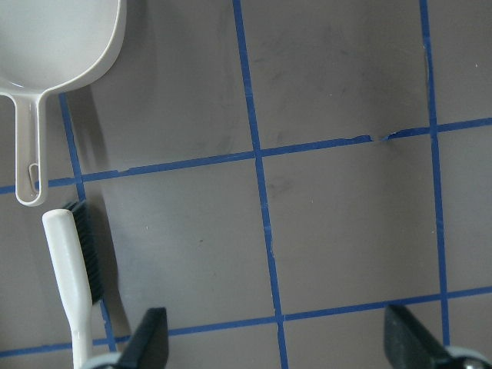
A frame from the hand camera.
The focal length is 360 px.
If this photo were flipped top to bottom, which half would the handle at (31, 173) appear in, right or left?
left
To back off from the handle, should the gripper head right or left in the camera's view?
right
